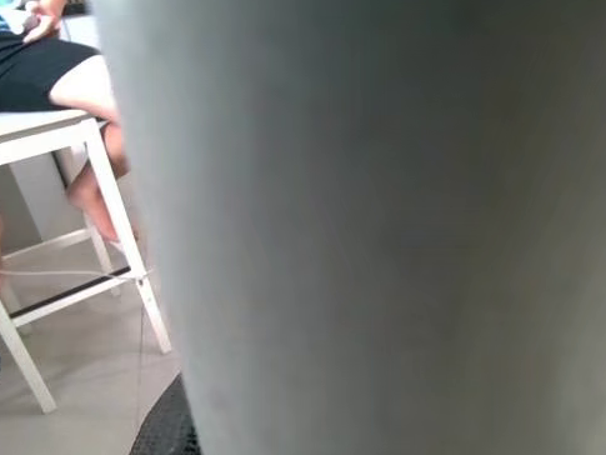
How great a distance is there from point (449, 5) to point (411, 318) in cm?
2.6

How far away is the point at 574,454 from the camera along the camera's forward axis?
55mm

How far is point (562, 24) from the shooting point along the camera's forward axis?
0.036 metres

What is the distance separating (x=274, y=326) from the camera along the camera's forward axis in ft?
0.162

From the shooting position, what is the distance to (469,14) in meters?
0.036

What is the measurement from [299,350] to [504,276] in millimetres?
21

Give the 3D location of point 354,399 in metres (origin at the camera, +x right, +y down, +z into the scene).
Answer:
(0.005, 0.018, 0.050)

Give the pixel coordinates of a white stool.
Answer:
(18, 140)

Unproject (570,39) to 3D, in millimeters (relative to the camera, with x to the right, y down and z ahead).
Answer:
(19, -14, 36)

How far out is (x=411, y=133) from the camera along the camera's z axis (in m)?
0.039

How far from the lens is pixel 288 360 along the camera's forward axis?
5.0 cm

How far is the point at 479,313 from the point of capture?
4.5 centimetres

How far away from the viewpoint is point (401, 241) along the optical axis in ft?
0.140
